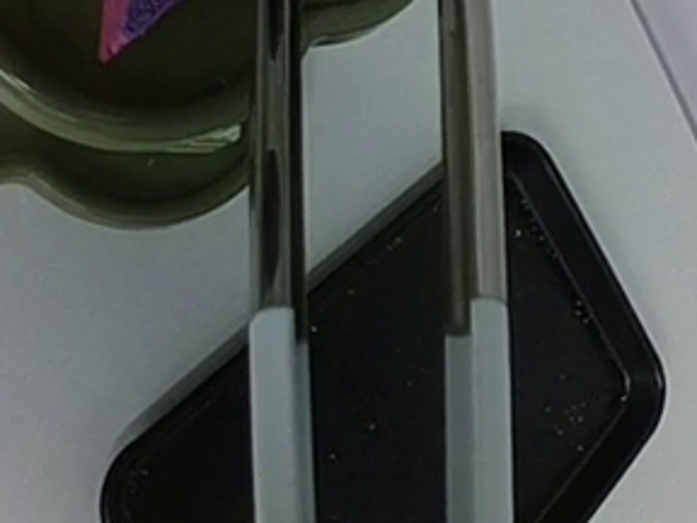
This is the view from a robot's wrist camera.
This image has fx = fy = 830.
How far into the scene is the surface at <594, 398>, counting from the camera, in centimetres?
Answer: 55.3
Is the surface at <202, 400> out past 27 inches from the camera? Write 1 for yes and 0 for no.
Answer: 0
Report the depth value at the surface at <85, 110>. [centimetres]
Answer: 24.2
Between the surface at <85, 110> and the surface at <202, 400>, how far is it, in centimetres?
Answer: 19.5
